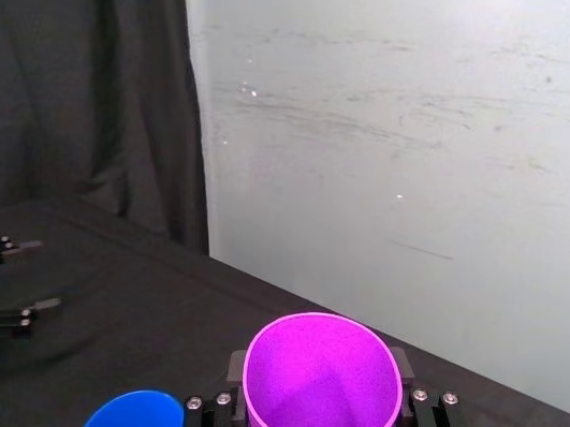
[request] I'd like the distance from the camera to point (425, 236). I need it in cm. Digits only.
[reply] 71.5
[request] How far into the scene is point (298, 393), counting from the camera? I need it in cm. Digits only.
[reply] 18.8
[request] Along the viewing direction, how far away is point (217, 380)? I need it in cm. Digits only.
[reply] 40.3
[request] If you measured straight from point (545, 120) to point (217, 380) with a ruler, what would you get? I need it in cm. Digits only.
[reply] 52.6
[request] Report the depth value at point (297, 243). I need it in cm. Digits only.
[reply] 89.4
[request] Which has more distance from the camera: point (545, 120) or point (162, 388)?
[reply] point (545, 120)
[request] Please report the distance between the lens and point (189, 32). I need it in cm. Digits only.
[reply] 86.1
